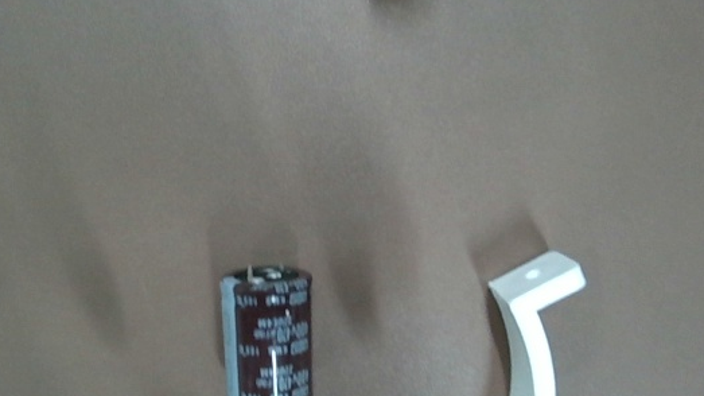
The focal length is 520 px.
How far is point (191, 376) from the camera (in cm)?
19.7
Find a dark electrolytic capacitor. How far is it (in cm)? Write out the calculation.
Location: (271, 341)
Edge pixels: (226, 345), (312, 344)
Size in the image = sqrt((312 - 226)^2 + (345 - 344)^2) = 86 px
Actual size: about 2.8 cm
Distance = focal length * actual size / size in the image = 520 * 2.8 / 86 = 16.9 cm
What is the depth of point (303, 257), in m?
0.19
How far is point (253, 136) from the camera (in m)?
0.18
